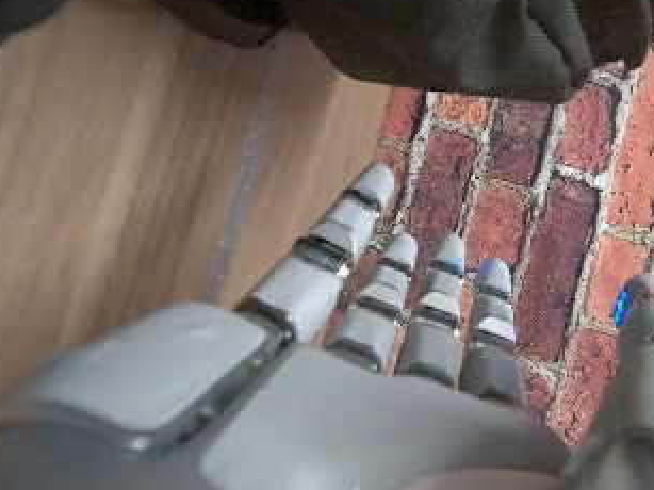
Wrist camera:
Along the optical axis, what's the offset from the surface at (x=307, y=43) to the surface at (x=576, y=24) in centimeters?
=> -12.6
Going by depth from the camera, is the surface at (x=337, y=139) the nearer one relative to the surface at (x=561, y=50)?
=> Nope.
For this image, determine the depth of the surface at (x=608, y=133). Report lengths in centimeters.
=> 45.2
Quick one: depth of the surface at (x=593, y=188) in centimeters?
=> 45.5
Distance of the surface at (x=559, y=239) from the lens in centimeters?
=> 46.4
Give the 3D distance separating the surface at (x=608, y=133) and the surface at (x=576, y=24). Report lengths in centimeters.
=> 35.7
